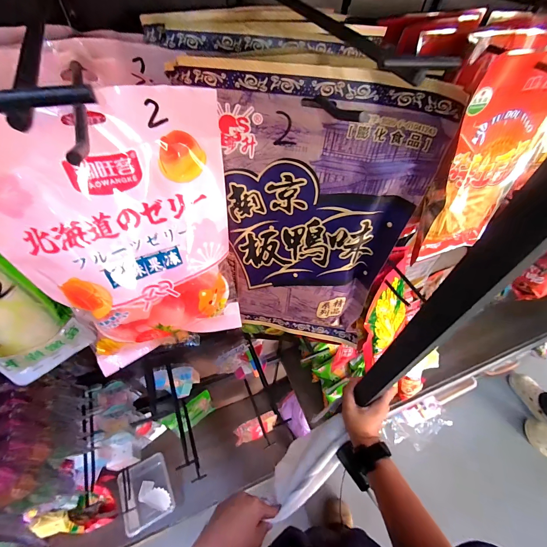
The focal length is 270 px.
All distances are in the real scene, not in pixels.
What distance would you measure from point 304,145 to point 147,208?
0.422 feet

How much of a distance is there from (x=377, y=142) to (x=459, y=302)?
149 mm

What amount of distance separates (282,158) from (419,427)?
127.9cm

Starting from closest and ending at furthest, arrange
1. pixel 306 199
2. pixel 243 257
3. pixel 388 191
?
1. pixel 388 191
2. pixel 306 199
3. pixel 243 257

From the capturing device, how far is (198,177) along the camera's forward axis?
8.53 inches

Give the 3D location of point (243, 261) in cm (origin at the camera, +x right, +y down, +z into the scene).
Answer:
(-3.1, -1.3, 28.0)

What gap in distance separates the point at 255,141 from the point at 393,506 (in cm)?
49.5

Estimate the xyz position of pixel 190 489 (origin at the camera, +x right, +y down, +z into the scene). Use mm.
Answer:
(-308, 800, 1017)

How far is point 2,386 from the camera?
0.33 metres

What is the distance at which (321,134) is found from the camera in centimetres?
20.2

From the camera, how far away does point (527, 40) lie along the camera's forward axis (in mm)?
267

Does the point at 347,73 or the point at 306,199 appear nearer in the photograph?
the point at 347,73

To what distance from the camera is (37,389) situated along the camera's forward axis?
0.38 metres

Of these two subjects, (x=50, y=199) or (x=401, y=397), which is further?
(x=401, y=397)

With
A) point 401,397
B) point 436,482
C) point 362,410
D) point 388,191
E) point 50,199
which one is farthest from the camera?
point 436,482

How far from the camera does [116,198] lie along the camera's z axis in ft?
0.64

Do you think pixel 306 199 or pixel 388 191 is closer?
pixel 388 191

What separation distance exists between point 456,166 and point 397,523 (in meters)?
0.46

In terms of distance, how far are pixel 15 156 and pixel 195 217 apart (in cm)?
11.1

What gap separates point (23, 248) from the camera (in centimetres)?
18.3

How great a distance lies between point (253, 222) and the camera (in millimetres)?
253

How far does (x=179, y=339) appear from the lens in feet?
1.79

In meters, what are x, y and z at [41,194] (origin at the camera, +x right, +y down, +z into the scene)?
(-0.145, -0.049, 0.171)
